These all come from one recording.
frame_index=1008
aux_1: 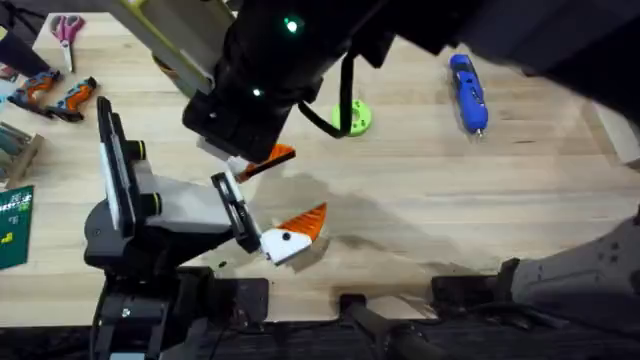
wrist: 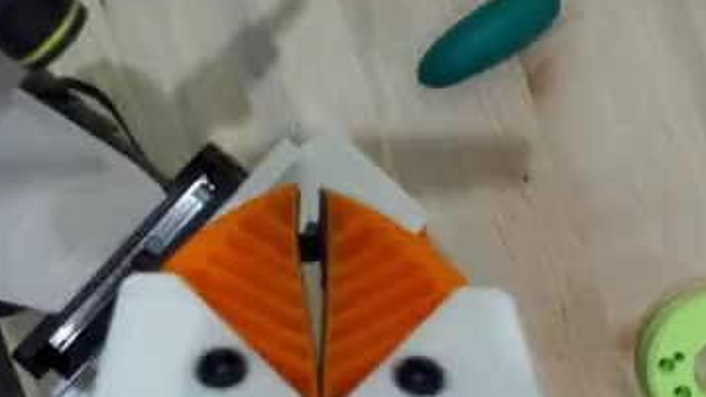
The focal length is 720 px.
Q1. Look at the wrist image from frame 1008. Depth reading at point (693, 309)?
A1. 438 millimeters

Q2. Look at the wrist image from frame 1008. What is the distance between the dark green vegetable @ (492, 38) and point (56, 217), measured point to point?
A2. 276 millimeters

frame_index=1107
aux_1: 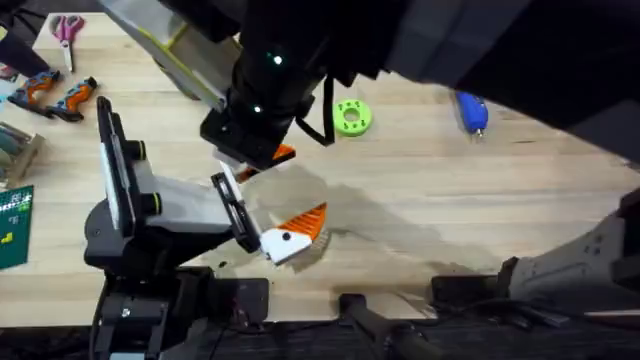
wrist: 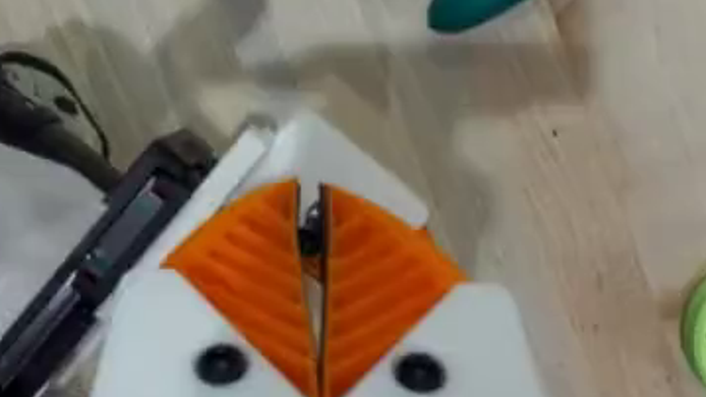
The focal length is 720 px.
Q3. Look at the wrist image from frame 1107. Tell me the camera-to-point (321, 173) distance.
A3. 220 millimeters

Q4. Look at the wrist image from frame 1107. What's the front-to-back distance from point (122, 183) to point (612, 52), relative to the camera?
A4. 179 millimeters

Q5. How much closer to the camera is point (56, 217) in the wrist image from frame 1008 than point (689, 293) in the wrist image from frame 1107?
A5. 196 millimeters

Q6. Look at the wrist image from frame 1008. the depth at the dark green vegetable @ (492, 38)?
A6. 409 millimeters

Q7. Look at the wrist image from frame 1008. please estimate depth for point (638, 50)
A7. 444 millimeters

